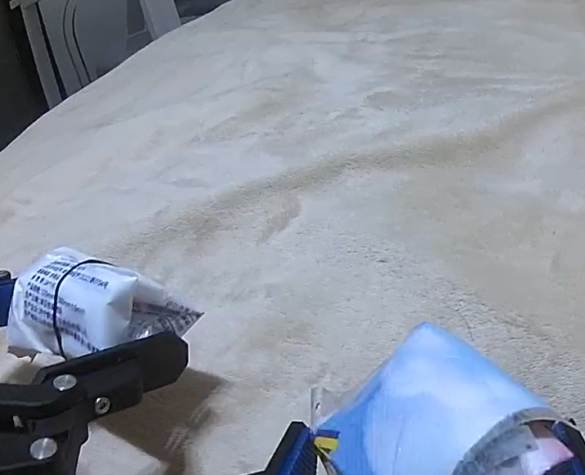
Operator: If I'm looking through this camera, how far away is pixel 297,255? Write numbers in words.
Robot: Twenty-four centimetres.
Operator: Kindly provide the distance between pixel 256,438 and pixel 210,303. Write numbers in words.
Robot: Eight centimetres.
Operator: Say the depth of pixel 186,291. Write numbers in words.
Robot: Twenty-four centimetres.
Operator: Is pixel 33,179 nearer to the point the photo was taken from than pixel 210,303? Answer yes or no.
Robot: No.
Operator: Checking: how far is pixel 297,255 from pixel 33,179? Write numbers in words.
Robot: Thirty-five centimetres.
